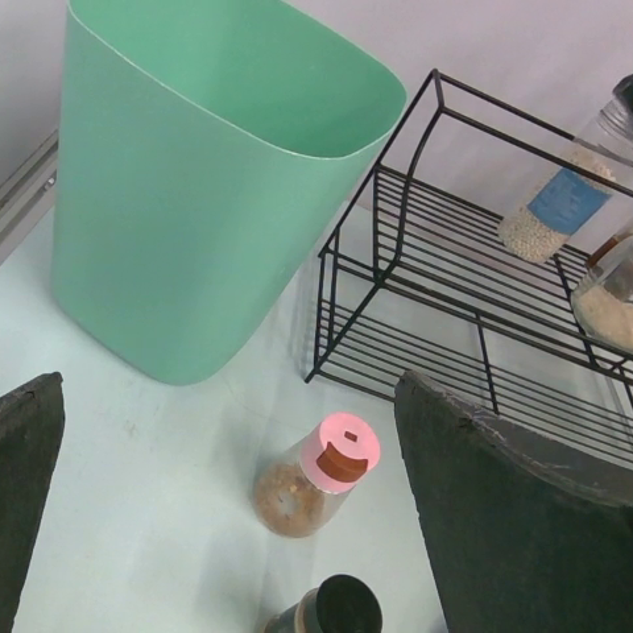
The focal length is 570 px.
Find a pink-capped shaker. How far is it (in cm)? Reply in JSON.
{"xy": [302, 487], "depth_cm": 40.5}
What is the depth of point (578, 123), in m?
0.660
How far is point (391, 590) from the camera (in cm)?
44.4
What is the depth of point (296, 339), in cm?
58.4
